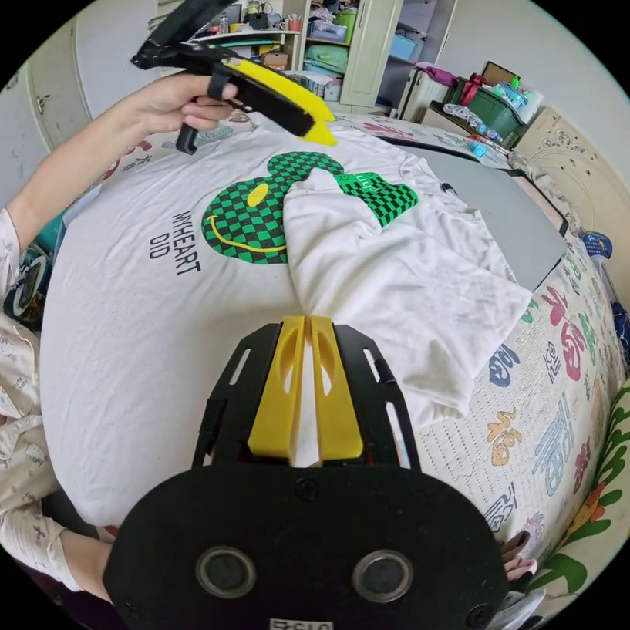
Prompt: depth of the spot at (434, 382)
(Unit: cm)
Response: 21 centimetres

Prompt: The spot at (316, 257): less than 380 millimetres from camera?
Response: yes

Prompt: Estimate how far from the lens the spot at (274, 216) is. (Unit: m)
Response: 0.30 metres

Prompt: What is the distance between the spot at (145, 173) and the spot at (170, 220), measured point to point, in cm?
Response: 26 centimetres

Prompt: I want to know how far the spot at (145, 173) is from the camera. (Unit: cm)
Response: 35 centimetres

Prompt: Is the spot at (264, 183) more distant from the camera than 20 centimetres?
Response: yes

